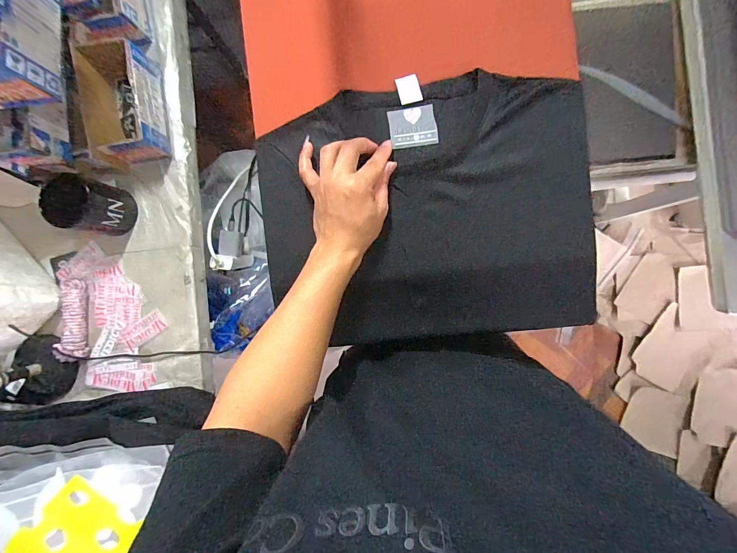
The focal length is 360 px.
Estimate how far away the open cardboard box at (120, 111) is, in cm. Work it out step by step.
Edge pixels: (108, 40), (126, 167)
Physical size ≈ 20.2 cm
Size in pixels = √((126 - 108)² + (167 - 40)²) = 128 px
Distance from the camera = focal length × physical size / size in pixels = 360 × 20.2 / 128 = 56.8 cm
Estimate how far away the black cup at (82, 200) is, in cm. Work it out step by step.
Edge pixels: (38, 196), (138, 210)
Physical size ≈ 15.6 cm
Size in pixels = √((138 - 38)² + (210 - 196)²) = 101 px
Distance from the camera = focal length × physical size / size in pixels = 360 × 15.6 / 101 = 55.6 cm
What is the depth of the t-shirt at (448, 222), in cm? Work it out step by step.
Edge pixels: (261, 207), (593, 207)
Physical size ≈ 40.8 cm
Size in pixels = 593 - 261 = 332 px
Distance from the camera = focal length × physical size / size in pixels = 360 × 40.8 / 332 = 44.2 cm
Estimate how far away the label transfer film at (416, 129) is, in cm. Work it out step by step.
Edge pixels: (389, 130), (436, 123)
Physical size ≈ 5.8 cm
Size in pixels = √((436 - 389)² + (130 - 123)²) = 48 px
Distance from the camera = focal length × physical size / size in pixels = 360 × 5.8 / 48 = 43.5 cm
